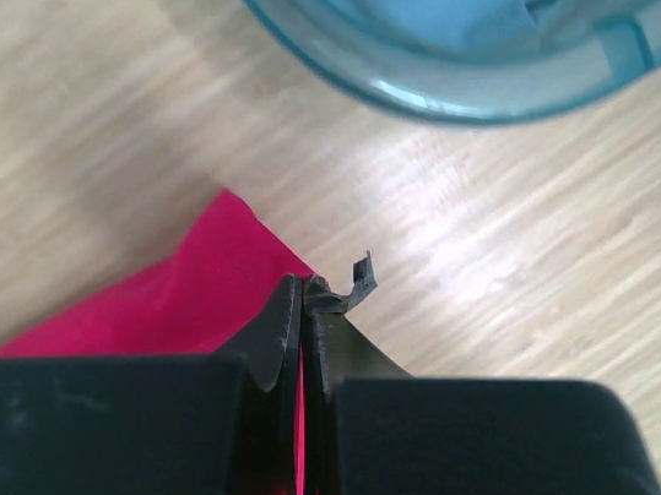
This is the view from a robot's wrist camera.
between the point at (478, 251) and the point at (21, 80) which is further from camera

the point at (478, 251)

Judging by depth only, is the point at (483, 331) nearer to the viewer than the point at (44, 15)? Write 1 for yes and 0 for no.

0

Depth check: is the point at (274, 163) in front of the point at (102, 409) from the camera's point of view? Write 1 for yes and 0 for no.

0

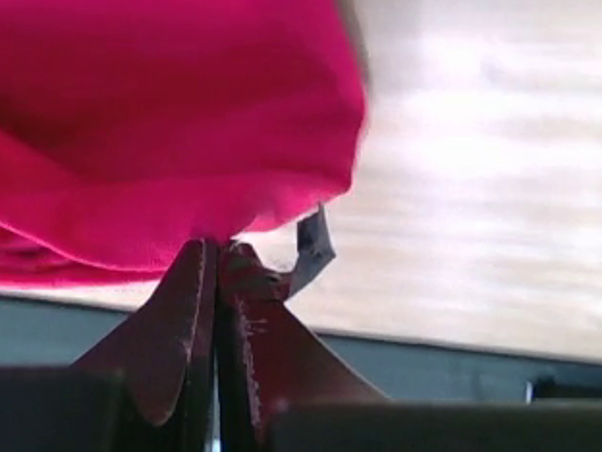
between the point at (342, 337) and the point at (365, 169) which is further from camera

the point at (342, 337)

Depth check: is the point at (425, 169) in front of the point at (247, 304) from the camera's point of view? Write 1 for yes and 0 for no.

0

